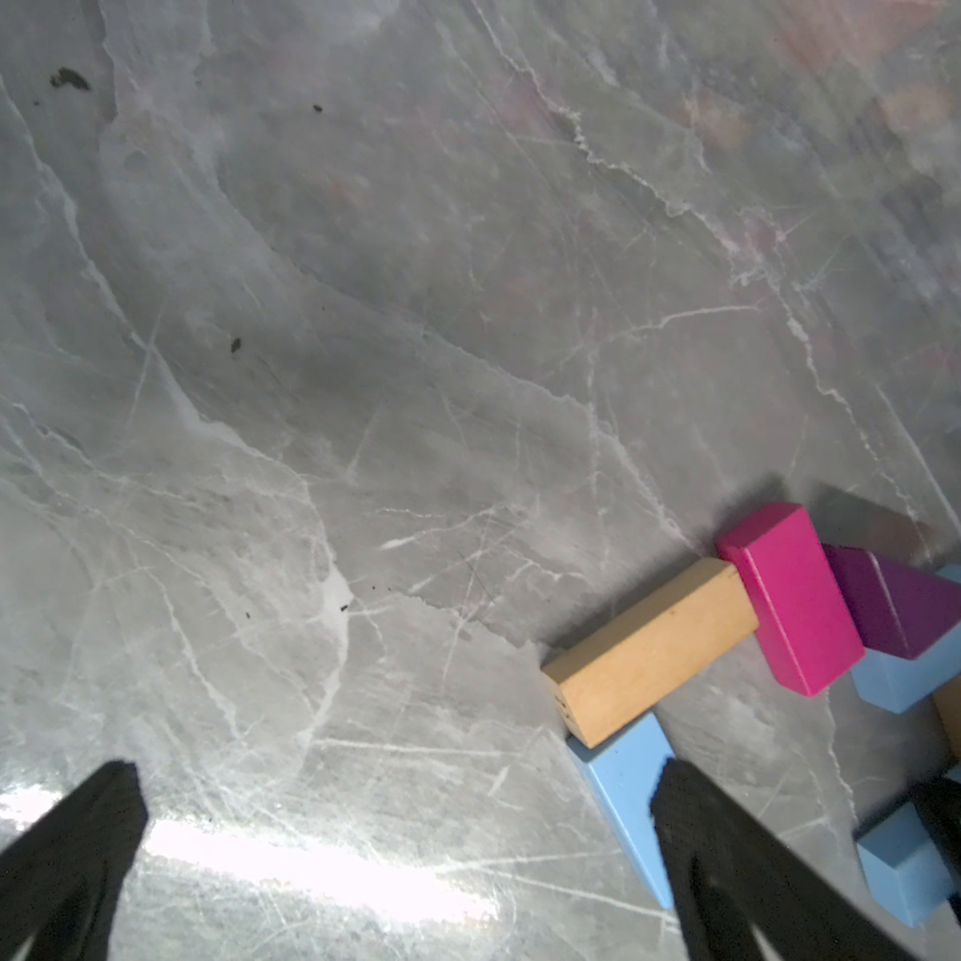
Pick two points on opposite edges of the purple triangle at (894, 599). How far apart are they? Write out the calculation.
True size ≈ 3.0 cm
Edge pixels: (878, 649), (906, 566)
Apparent size = √((906 - 878)² + (649 - 566)²) = 88 px
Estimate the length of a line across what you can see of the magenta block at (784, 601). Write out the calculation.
True size ≈ 3.1 cm
Edge pixels: (757, 614), (834, 580)
Apparent size = √((834 - 757)² + (614 - 580)²) = 84 px
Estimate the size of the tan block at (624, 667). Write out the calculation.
True size ≈ 7.7 cm
Edge pixels: (561, 712), (742, 585)
Apparent size = √((742 - 561)² + (712 - 585)²) = 221 px
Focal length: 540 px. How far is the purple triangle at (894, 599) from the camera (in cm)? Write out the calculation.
Distance from the camera = focal length × true size / apparent size = 540 × 3.0 / 88 = 18.4 cm
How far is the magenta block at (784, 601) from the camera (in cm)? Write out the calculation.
Distance from the camera = focal length × true size / apparent size = 540 × 3.1 / 84 = 19.9 cm
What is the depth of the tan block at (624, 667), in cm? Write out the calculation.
Distance from the camera = focal length × true size / apparent size = 540 × 7.7 / 221 = 18.8 cm
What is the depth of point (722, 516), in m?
0.203
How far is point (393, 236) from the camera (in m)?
0.175
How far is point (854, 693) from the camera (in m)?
0.217
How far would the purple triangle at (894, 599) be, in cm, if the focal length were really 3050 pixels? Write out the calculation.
Distance from the camera = focal length × true size / apparent size = 3050 × 3.0 / 88 = 104.0 cm
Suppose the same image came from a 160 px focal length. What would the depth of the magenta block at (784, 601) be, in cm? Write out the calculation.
Distance from the camera = focal length × true size / apparent size = 160 × 3.1 / 84 = 5.9 cm
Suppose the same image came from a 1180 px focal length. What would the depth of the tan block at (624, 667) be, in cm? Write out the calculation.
Distance from the camera = focal length × true size / apparent size = 1180 × 7.7 / 221 = 41.1 cm
